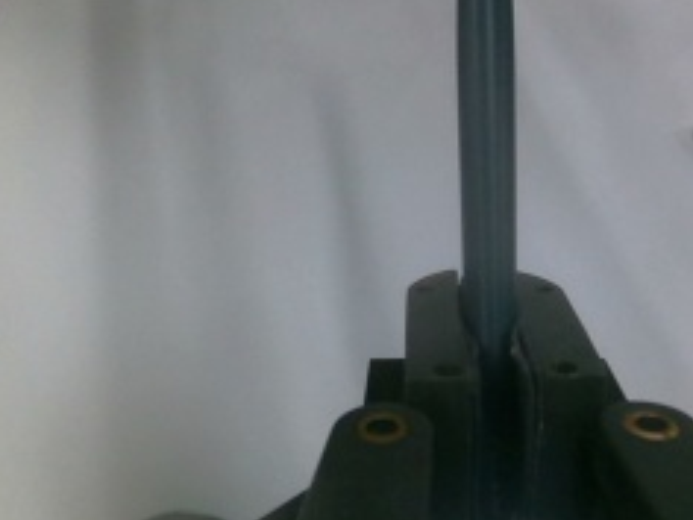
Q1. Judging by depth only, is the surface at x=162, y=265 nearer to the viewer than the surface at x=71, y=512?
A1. no

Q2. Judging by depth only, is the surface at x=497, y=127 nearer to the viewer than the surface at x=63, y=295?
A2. yes

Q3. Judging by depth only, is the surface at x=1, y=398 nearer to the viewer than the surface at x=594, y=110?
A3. yes

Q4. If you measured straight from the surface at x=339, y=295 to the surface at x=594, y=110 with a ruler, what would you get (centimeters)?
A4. That's roughly 10.6 cm.

